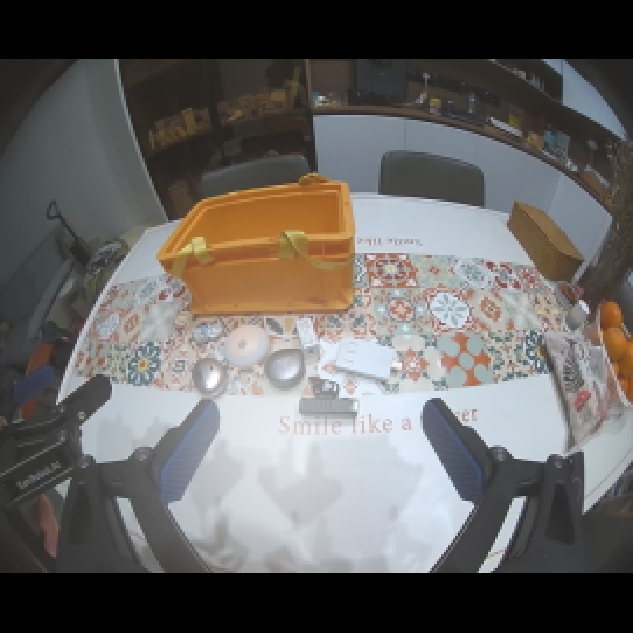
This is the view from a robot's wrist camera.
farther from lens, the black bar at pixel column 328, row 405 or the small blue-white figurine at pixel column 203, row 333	small blue-white figurine
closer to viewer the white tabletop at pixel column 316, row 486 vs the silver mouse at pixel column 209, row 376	white tabletop
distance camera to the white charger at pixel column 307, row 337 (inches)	13.0
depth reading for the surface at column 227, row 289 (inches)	14.4
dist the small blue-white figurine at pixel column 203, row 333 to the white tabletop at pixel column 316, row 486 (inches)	11.1
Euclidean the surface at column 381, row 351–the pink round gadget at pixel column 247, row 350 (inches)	7.3
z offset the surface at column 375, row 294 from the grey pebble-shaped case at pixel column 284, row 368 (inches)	3.8
